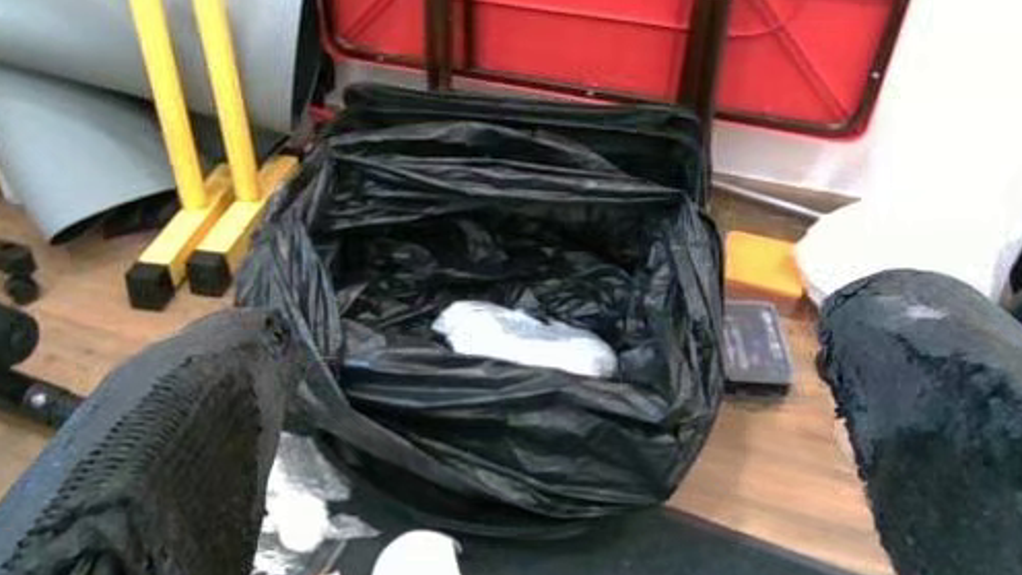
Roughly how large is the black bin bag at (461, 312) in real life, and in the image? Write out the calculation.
Actual size ~ 49.0 cm
Edges: (238, 296), (717, 331)
Size in the image = sqrt((717 - 238)**2 + (331 - 296)**2) = 480 px
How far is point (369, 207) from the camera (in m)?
0.962
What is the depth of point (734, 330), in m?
1.111
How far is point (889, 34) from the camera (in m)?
1.075
